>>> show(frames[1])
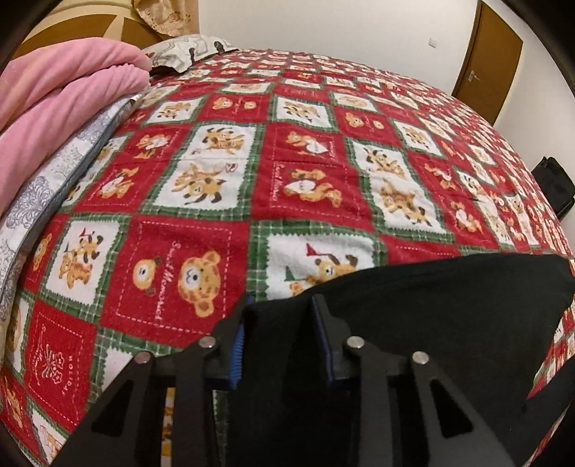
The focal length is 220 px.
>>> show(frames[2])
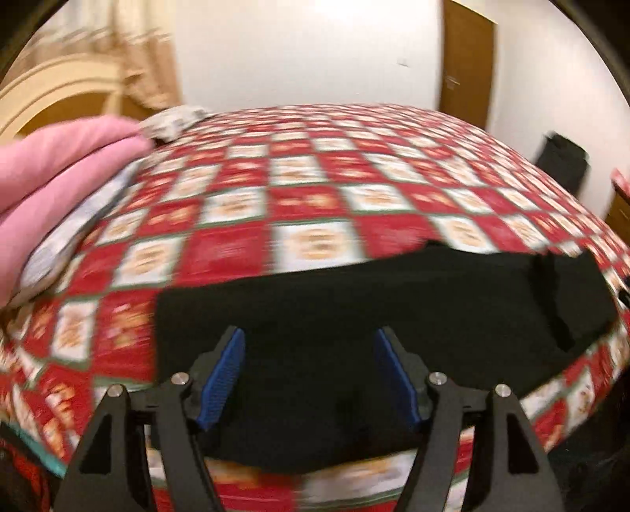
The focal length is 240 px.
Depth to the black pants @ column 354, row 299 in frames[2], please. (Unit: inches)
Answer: 7 inches
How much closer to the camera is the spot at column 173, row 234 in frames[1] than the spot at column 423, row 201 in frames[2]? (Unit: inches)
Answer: 7 inches
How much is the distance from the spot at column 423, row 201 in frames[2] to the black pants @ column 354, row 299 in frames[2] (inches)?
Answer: 9 inches
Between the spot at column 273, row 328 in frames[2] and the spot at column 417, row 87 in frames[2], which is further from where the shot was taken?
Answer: the spot at column 417, row 87 in frames[2]
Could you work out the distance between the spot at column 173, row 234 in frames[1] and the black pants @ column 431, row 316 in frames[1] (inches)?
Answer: 7 inches
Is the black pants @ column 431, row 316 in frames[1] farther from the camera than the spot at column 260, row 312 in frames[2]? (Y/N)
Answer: N
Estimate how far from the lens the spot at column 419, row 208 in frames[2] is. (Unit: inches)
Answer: 12 inches
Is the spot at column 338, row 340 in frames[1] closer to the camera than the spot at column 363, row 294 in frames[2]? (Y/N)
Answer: Y
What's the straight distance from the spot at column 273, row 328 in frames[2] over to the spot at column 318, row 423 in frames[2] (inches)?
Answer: 3 inches
